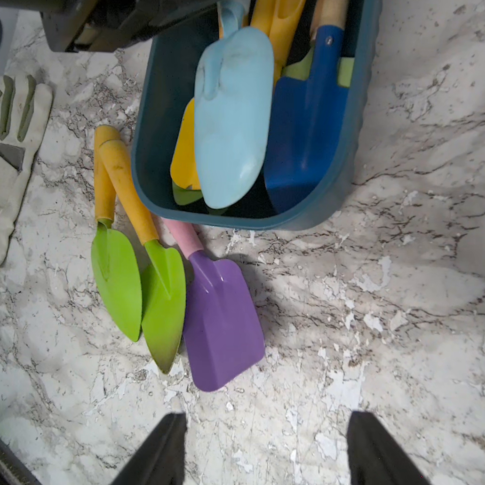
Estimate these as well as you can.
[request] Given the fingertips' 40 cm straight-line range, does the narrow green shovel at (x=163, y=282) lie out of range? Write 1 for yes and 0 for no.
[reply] 0
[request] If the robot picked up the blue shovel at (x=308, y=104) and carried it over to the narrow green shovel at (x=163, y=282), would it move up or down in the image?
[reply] down
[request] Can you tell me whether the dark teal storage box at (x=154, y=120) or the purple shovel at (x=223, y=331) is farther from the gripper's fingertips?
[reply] dark teal storage box
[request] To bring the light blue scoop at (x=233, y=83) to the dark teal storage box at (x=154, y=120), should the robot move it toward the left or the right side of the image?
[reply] left
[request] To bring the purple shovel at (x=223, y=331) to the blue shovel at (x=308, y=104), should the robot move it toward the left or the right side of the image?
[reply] right
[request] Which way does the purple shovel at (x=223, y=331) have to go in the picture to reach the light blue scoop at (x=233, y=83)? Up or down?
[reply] up
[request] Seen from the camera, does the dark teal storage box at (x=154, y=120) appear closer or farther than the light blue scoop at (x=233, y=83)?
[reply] farther
